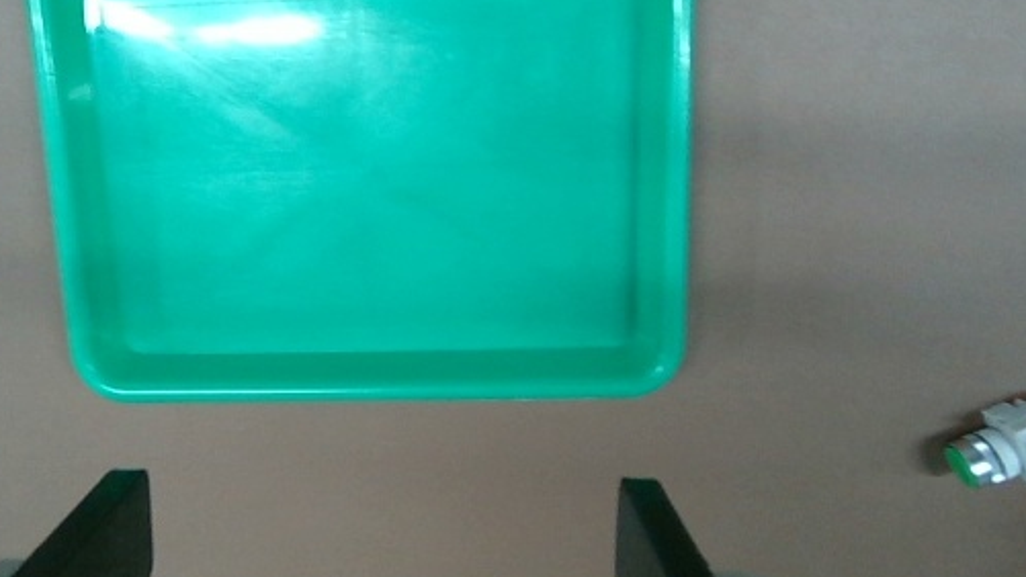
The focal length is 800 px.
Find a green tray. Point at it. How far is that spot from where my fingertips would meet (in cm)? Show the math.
Where the fingertips would meet: at (384, 523), depth ≈ 16.4 cm
Green tray: at (367, 158), depth ≈ 43.6 cm
Ahead = object depth - fingertip depth = 43.6 - 16.4 = 27.2 cm
Right of the fingertips ≈ -2.6 cm
Down from the fingertips ≈ -9.8 cm
Straight-line distance = √(ahead² + right² + down²) = √(27.2² + (-2.6)² + (-9.8)²) = 29.0 cm
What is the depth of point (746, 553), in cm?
47.6
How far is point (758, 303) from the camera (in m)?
0.445
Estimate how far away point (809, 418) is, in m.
0.458
